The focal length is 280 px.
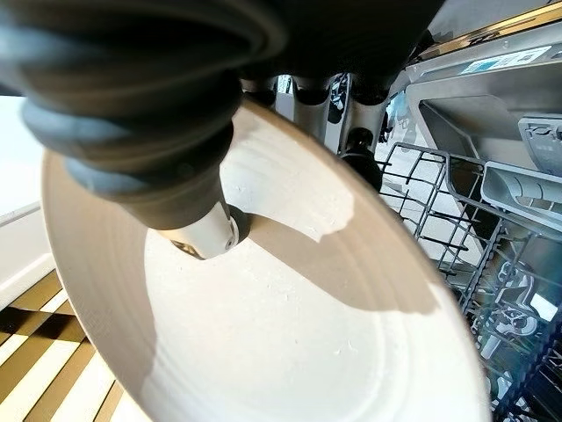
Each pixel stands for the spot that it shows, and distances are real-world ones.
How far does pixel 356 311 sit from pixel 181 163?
3.55 inches

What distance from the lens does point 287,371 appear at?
0.472 ft

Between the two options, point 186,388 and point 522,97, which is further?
point 522,97

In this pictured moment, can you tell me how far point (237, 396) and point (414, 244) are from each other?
142 millimetres

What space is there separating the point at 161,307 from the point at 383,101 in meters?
0.158

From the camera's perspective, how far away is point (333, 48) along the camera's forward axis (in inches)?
2.65

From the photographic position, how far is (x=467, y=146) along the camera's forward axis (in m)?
0.491

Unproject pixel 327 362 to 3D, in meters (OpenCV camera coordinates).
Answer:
(0.028, 0.065, 0.131)

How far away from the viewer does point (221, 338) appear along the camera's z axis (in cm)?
15.8

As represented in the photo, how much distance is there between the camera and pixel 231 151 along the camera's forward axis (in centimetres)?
10.1

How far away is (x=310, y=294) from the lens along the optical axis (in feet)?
0.413

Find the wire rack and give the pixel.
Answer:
[444, 220]

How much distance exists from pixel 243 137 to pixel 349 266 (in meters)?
0.059

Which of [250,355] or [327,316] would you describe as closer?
[327,316]

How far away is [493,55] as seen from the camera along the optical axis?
35.7cm

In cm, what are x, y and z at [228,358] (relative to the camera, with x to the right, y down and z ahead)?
(-2.2, 7.6, 15.9)

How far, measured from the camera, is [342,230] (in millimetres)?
91

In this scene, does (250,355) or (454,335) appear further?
(250,355)
